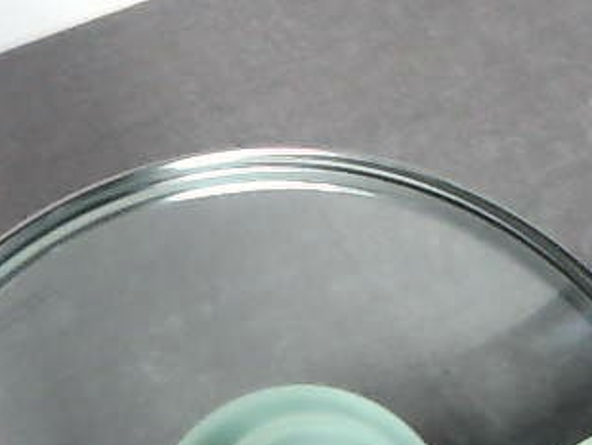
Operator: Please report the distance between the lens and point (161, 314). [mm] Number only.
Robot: 468
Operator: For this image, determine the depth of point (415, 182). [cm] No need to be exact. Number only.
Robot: 18
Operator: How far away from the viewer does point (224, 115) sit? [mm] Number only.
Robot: 534
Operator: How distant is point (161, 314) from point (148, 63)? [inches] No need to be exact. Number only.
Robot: 7
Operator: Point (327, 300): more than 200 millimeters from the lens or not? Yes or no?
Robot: yes
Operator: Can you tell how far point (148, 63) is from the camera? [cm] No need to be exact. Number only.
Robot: 55
